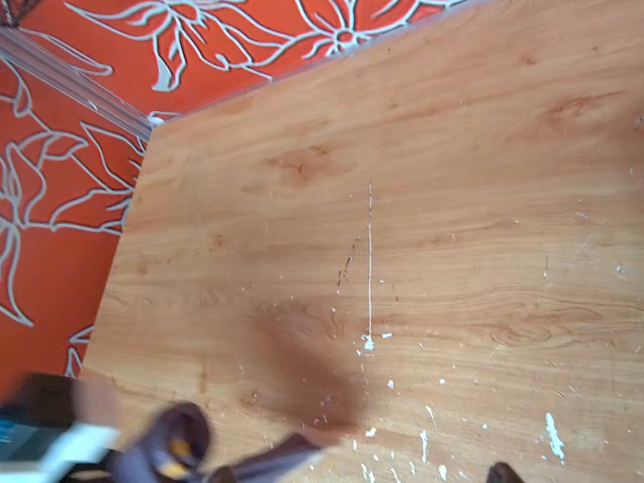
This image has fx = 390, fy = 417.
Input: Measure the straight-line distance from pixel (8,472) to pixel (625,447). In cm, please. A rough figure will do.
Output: 37 centimetres
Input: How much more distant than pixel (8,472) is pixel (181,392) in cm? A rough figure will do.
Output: 31 centimetres
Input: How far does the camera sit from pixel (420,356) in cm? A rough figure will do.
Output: 34 centimetres
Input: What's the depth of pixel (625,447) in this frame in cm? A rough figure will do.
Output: 24 centimetres
